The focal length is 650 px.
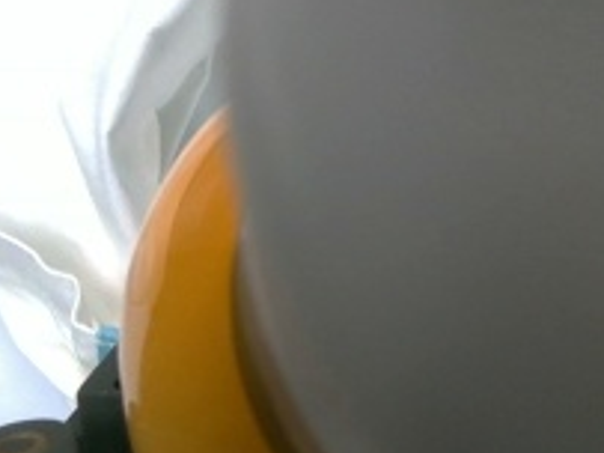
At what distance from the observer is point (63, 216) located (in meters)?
0.222

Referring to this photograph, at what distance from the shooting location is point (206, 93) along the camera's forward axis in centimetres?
29.7

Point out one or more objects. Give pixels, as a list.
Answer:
- container (563, 275)

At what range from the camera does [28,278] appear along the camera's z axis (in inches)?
8.47

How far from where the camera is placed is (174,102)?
27.7cm

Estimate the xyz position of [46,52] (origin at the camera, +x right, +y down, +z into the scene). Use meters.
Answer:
(-0.098, -0.067, 0.264)

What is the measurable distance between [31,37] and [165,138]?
0.061 metres

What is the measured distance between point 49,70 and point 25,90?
0.012 meters

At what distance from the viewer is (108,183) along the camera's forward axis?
199mm

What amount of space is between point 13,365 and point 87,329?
0.113 meters

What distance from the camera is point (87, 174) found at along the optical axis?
0.208m

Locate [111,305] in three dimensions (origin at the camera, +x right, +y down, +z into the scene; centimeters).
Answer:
(-5.8, 2.5, 20.4)

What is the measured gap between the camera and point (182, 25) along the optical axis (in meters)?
0.213

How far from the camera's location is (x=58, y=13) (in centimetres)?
26.5
